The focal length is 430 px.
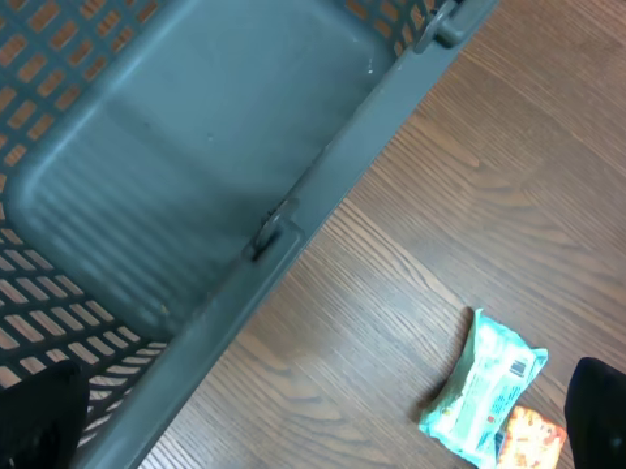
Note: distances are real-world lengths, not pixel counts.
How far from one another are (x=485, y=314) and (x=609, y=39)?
33.2 centimetres

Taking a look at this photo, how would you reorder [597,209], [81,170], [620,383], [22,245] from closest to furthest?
[620,383]
[22,245]
[81,170]
[597,209]

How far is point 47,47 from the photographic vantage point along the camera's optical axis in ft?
1.099

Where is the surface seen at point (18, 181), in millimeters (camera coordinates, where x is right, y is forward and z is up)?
(-270, 386, 48)

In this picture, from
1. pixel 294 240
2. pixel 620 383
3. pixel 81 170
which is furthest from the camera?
pixel 81 170

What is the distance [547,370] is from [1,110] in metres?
0.535

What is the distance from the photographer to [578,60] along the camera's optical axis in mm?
452

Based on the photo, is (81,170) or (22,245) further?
(81,170)

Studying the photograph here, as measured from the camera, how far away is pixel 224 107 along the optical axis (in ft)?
1.342

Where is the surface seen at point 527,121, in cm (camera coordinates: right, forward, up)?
(22.5, 44.2, 11.8)

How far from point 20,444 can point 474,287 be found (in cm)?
40.4

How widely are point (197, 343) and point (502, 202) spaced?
37.2 centimetres

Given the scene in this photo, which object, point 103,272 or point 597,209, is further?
point 597,209

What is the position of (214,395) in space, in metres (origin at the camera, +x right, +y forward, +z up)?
(-0.094, 0.400, -0.153)

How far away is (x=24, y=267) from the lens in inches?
13.09

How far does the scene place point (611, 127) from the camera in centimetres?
44.3

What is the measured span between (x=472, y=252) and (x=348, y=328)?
146 mm

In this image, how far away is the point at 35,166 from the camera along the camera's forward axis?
392mm

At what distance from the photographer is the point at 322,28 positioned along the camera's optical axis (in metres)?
0.420

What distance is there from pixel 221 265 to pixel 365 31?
0.868 feet

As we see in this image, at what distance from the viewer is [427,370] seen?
1.332ft

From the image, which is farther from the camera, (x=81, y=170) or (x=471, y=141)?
(x=471, y=141)

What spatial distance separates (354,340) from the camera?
40.8 centimetres
